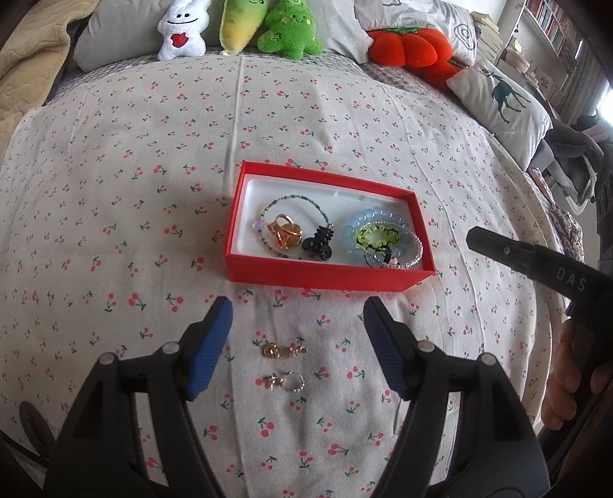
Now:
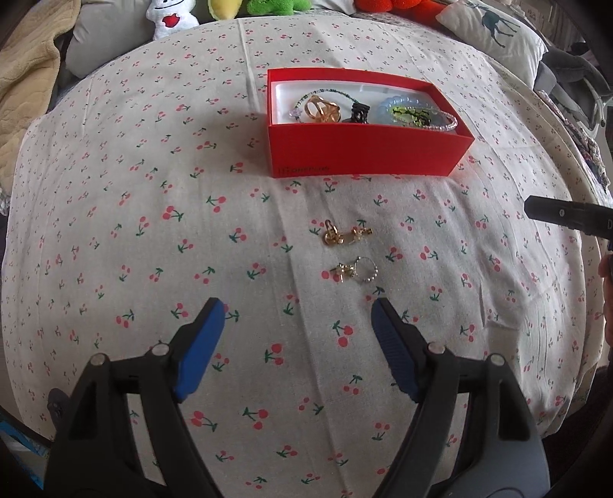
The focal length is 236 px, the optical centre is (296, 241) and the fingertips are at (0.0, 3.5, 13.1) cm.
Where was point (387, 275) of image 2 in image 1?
[312, 389]
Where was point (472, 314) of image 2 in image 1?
[383, 425]
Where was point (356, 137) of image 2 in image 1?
[309, 272]
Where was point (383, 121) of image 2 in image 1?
[345, 246]
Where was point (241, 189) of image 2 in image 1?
[197, 291]
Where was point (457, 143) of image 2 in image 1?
[415, 276]
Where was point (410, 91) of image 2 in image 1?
[388, 199]
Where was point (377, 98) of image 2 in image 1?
[351, 205]
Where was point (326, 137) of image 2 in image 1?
[279, 269]
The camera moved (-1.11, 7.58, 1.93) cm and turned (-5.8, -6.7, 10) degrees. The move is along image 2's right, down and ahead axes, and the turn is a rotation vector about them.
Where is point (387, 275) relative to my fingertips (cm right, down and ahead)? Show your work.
Same point in image 1: (312, 389)
Lens distortion: too large to triangulate
Depth ≈ 15.6 cm
Right of the camera ≈ 6.4 cm
Down from the camera ≈ 2.4 cm
From the fingertips = (right, down, depth) − fingertips = (6.4, 2.4, 15.6) − (0.0, 3.5, 13.1) = (6.4, -1.1, 2.5) cm
Between the fingers? no
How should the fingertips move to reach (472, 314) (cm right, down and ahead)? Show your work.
Same point in image 1: (383, 425)
Lens distortion: too large to triangulate
Depth ≈ 13.7 cm
Right of the camera ≈ 13.4 cm
Down from the camera ≈ 5.6 cm
From the fingertips = (right, down, depth) − fingertips = (13.4, 5.6, 13.7) − (0.0, 3.5, 13.1) = (13.4, 2.1, 0.6) cm
Between the fingers? no
